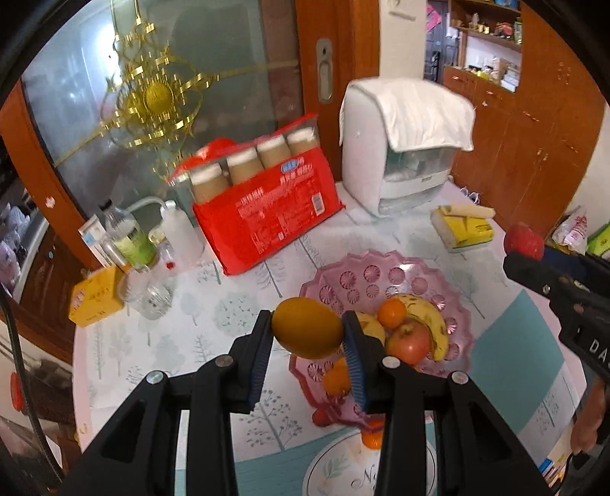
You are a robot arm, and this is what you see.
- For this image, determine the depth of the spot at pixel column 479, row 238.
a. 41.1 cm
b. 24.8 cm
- a. 41.1 cm
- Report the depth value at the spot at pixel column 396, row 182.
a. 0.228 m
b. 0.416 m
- b. 0.416 m
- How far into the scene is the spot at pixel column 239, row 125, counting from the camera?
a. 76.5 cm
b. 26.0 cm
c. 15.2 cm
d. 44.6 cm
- d. 44.6 cm
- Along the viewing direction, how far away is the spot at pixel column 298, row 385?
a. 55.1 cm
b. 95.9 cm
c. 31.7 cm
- c. 31.7 cm
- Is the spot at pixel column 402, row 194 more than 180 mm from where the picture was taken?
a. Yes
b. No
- a. Yes
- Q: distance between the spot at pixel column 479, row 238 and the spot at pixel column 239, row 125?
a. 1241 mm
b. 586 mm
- b. 586 mm
